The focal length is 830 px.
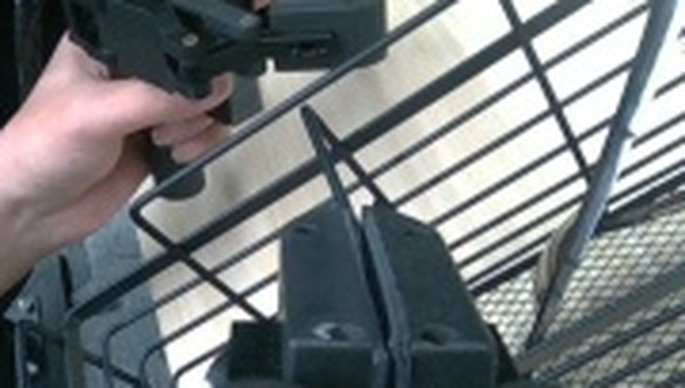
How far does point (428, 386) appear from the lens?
78 millimetres

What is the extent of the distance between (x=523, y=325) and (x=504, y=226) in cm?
4.4

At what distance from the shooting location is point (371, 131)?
223 mm

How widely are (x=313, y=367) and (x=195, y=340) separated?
30.9 cm

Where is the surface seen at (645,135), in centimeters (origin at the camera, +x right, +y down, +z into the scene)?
(11.3, -2.2, 32.4)

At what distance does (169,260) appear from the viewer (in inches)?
9.09

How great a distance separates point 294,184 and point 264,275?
16.2 cm

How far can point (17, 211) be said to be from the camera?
0.34 metres

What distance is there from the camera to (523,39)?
213mm

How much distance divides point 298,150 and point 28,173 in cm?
13.9

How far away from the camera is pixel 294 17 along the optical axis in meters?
0.28

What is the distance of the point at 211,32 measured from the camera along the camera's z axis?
0.28 m

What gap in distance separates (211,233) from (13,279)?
0.617 ft

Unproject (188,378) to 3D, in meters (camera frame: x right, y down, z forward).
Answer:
(-0.069, 0.083, 0.364)

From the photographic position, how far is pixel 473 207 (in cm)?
34.9

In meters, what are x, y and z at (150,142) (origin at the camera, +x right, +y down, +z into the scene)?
(-0.086, -0.023, 0.363)

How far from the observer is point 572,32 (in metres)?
0.37
